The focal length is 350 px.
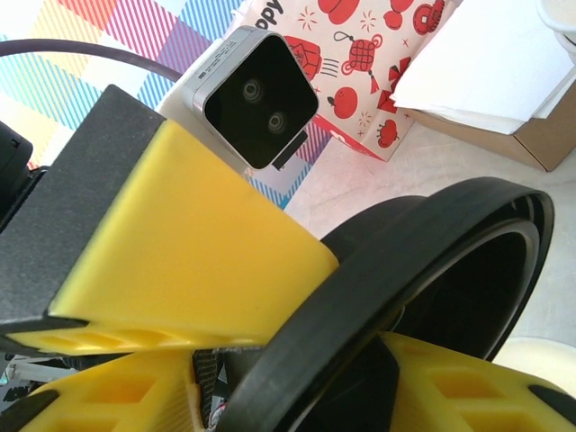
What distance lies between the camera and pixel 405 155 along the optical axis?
0.474 metres

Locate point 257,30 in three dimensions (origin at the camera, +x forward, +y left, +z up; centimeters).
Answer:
(13.2, 1.0, 7.0)

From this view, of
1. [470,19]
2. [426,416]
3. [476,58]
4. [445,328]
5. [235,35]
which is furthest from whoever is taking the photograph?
[470,19]

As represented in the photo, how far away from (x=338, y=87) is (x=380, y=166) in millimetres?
134

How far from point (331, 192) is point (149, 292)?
55.1 centimetres

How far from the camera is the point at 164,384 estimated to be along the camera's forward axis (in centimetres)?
6.4

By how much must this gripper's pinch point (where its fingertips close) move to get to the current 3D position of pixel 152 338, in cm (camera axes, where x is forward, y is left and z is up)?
(-3.2, 2.4, 1.4)

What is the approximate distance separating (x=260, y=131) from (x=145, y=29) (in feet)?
1.865

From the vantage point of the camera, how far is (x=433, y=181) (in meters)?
0.409

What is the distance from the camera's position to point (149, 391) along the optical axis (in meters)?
0.062

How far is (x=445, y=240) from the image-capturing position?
5.0 centimetres

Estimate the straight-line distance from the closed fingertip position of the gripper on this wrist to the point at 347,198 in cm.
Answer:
46.5

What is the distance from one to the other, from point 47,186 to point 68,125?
0.646 meters

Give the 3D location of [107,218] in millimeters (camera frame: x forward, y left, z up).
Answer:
(54, 27, 0)

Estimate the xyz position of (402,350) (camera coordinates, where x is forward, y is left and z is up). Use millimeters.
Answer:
(77, -26, -29)

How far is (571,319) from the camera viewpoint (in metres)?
0.241

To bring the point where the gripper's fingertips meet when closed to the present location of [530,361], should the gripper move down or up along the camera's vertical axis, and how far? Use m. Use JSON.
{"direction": "down", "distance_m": 0.033}

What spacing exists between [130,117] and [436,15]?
0.496 m

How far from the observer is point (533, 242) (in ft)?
0.244

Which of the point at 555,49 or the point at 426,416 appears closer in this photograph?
the point at 426,416

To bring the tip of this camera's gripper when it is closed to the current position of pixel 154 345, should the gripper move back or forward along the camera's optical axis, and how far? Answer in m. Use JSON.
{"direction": "back", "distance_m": 0.028}

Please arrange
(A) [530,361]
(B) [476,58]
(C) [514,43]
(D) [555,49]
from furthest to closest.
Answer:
(B) [476,58] > (C) [514,43] > (D) [555,49] > (A) [530,361]

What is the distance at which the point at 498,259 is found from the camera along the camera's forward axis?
0.285 feet

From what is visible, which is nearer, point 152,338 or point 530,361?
point 152,338

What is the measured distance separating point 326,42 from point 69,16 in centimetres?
42.8

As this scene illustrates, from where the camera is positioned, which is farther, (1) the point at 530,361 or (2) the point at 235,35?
(1) the point at 530,361

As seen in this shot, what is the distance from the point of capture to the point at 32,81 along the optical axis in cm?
57.1
